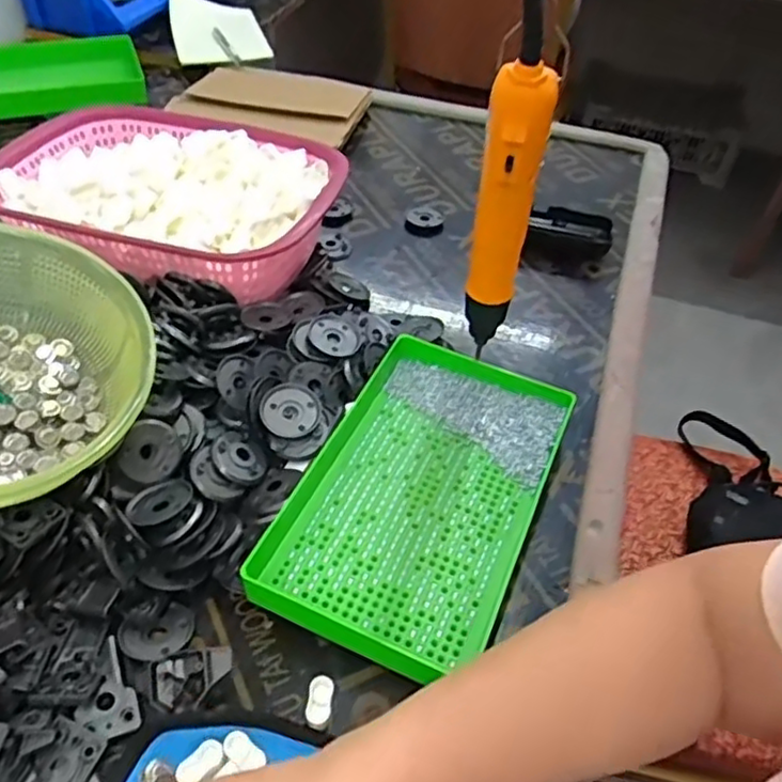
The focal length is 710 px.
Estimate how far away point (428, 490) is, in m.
0.473
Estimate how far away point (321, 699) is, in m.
0.401
